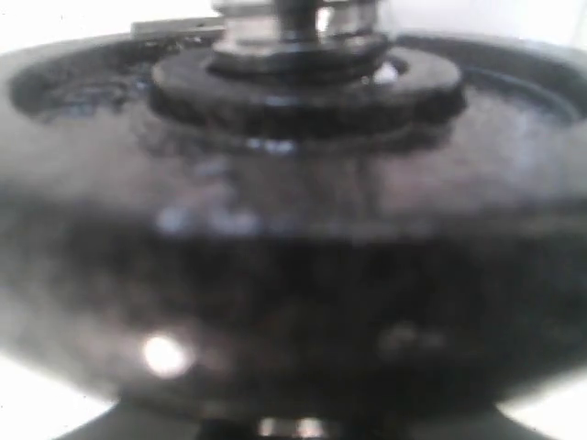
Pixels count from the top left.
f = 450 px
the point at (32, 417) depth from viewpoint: 21.1 cm.
